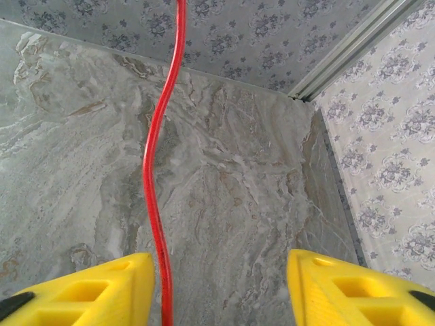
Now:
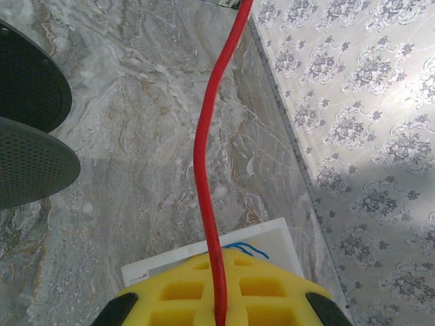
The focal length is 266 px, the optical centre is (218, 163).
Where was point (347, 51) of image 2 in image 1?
[426, 167]
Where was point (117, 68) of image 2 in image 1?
[201, 157]
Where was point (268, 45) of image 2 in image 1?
[335, 140]
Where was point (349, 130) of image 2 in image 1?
[426, 248]
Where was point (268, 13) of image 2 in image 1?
[338, 111]
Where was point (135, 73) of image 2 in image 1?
[215, 162]
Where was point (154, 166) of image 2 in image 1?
[224, 259]
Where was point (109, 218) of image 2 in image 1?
[177, 312]
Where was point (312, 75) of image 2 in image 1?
[383, 180]
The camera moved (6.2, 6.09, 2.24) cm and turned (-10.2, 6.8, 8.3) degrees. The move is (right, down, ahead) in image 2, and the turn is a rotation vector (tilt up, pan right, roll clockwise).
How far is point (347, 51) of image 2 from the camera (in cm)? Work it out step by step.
In image 1: (426, 167)
Lens distortion: small
Corrected for the turn = (426, 167) rotated by (10.2, -6.8, -8.3) degrees = (378, 95)
Parallax in y = 95 - 51 = 44 px
Pixels from centre = 95 - 163 = -68 px
Depth = (focal length · move down - pixels from centre · move ahead) / parallax = (266 · 6.09 - (-68) · 2.24) / 44 = (1619.94 - (-152.32)) / 44 = 1772.26 / 44 = 40.3 cm
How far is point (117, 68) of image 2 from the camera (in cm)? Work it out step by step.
In image 1: (201, 157)
Lens distortion: small
Corrected for the turn = (201, 157) rotated by (10.2, -6.8, -8.3) degrees = (164, 114)
Parallax in x = 164 - 117 = 47 px
Pixels from centre = 164 - 218 = -54 px
Depth = (focal length · move right - pixels from centre · move ahead) / parallax = (266 · 6.2 - (-54) · 2.24) / 47 = (1649.2 - (-120.96)) / 47 = 1770.16 / 47 = 37.7 cm
